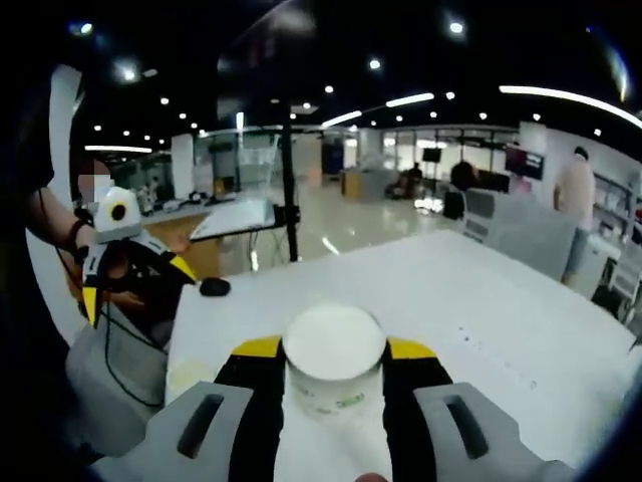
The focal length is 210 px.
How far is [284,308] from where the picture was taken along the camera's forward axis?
1.586 ft

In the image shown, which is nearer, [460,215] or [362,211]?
[460,215]

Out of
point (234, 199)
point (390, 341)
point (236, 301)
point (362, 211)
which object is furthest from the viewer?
point (362, 211)

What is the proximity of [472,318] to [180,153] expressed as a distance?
7.018m

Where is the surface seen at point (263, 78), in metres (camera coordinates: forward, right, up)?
(0.463, -0.199, 0.489)

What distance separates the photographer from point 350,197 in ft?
17.936

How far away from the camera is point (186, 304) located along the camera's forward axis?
18.31 inches

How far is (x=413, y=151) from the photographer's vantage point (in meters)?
5.277

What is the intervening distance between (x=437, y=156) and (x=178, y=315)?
4.886 metres

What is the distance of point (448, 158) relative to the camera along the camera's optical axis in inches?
191.64

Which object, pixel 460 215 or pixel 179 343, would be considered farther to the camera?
pixel 460 215

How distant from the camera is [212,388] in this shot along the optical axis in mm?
56

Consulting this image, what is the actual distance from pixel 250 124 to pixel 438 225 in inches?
212.28

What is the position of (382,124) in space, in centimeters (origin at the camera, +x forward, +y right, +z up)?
(532.9, 148.9, 349.4)

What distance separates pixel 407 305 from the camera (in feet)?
1.592

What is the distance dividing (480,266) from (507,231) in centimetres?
32.1

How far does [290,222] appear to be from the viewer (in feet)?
2.549

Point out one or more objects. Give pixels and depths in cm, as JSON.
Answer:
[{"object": "held cup", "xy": [334, 362], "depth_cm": 8.7}]
